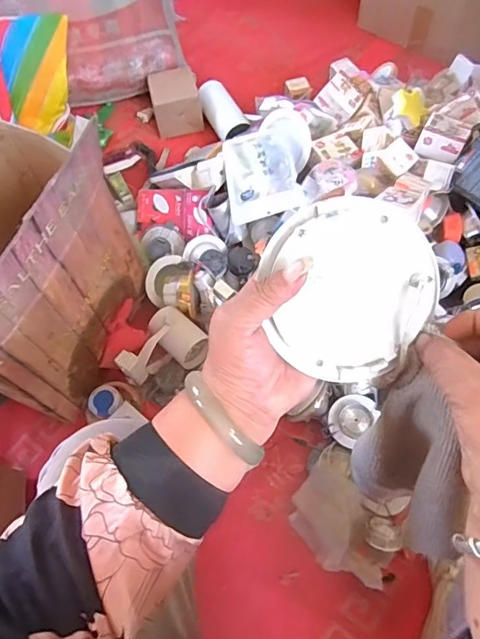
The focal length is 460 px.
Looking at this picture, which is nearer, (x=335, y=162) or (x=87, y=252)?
(x=87, y=252)

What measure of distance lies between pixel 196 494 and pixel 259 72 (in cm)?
126.2

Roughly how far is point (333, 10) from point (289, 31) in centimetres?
14.8

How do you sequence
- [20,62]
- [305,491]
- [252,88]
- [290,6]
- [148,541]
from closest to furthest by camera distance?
[148,541], [305,491], [20,62], [252,88], [290,6]

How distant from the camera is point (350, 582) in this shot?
0.704 meters

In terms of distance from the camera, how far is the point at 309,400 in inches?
30.62

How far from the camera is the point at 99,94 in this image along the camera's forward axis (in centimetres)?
115.7

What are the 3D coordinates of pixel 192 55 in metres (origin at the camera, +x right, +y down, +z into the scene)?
(-0.133, -0.735, 1.294)

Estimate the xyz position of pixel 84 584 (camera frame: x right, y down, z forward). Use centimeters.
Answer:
(-8.9, 15.1, 26.5)

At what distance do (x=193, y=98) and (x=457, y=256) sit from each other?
2.271 feet

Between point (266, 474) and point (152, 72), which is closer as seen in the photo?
point (266, 474)

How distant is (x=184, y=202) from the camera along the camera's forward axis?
95.7cm

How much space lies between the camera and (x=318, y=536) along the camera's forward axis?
723 millimetres

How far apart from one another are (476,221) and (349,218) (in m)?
0.714

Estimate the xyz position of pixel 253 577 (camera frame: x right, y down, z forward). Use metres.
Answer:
(0.021, 0.411, 0.739)

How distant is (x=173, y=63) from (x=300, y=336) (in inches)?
42.97

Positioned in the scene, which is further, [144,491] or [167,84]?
[167,84]

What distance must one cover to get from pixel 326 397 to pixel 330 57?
38.49 inches

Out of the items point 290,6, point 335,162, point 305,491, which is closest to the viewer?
point 305,491

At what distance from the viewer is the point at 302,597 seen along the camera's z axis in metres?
0.709

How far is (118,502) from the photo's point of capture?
272 millimetres

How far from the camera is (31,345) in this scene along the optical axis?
0.598 metres

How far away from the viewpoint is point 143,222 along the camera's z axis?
3.197 feet
